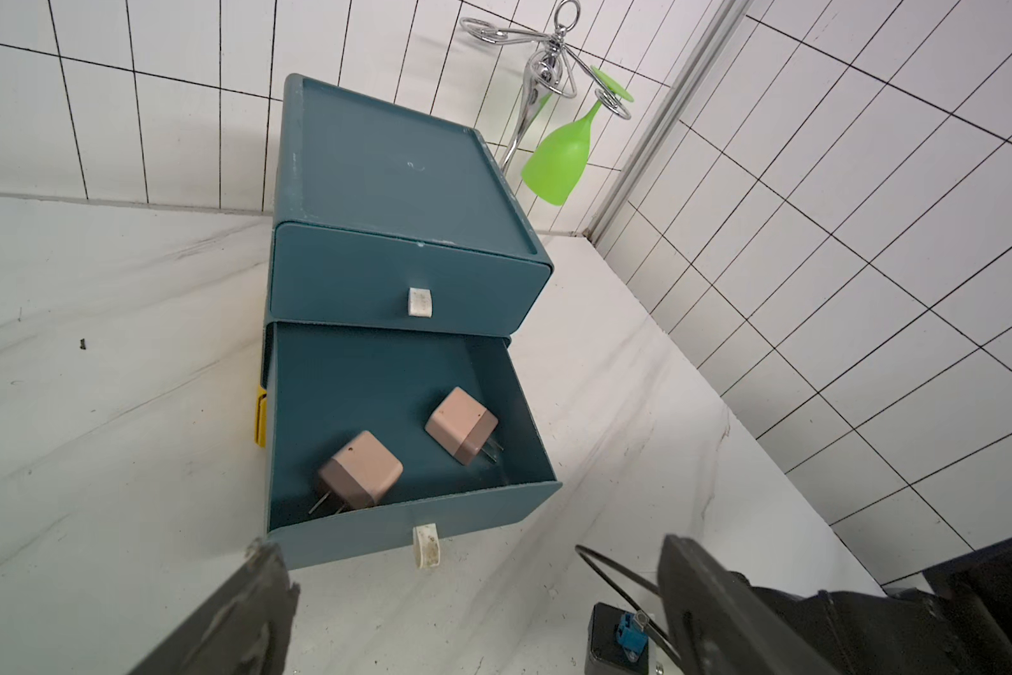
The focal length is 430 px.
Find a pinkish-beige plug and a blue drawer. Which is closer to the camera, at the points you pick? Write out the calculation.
Pinkish-beige plug: at (460, 425), depth ≈ 38.5 cm
Blue drawer: at (396, 207), depth ≈ 29.0 cm
Comparison: 29.0 < 38.5
Closer: blue drawer
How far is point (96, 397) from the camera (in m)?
0.345
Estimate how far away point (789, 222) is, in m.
0.665
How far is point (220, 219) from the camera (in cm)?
53.3
